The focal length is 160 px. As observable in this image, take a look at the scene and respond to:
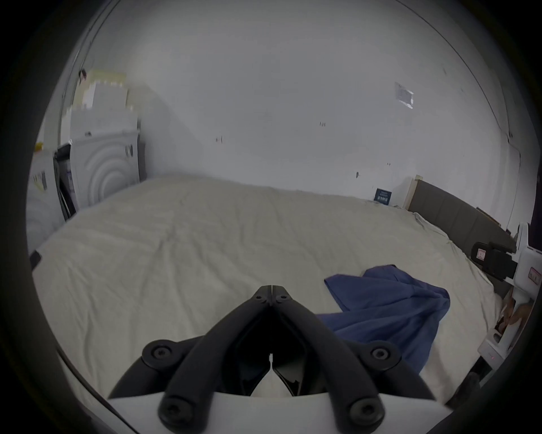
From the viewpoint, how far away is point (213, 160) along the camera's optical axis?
985mm

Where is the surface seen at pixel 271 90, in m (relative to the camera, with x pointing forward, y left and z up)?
(0.793, -0.001, 0.792)

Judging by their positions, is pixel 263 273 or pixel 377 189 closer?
pixel 263 273

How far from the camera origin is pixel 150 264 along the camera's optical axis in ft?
0.931

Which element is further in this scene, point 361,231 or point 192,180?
point 192,180

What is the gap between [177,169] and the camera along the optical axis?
997mm

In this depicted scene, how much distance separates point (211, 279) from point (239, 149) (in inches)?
34.51

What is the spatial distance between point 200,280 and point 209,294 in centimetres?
4.1

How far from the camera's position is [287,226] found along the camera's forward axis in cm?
53.9

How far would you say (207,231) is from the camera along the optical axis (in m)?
0.441

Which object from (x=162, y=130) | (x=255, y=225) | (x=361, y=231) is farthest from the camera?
(x=162, y=130)

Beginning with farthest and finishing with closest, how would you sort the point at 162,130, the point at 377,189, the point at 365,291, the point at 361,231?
1. the point at 377,189
2. the point at 162,130
3. the point at 361,231
4. the point at 365,291

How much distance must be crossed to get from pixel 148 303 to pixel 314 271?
36.3 centimetres

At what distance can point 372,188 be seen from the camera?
1087 mm

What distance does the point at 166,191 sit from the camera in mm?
657

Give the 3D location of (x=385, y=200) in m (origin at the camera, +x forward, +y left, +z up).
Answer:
(1.133, -0.964, 0.144)

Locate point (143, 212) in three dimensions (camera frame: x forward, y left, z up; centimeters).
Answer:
(46.0, 46.1, 2.1)

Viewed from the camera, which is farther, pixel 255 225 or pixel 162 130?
pixel 162 130

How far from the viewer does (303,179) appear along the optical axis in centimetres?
105.5

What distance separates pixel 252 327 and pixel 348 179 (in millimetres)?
1188

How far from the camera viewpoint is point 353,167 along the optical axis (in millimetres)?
1017

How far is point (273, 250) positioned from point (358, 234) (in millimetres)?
370

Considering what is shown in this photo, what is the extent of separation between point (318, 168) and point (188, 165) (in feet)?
2.962
